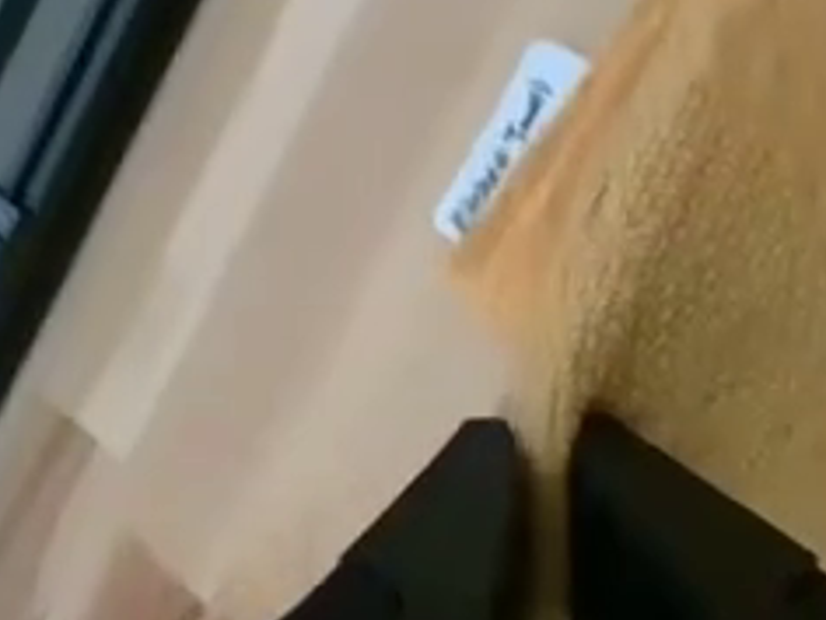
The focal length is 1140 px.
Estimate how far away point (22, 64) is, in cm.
152.8
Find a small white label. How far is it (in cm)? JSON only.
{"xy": [498, 141], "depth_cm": 26.2}
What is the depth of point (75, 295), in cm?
32.4
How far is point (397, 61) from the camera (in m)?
0.283
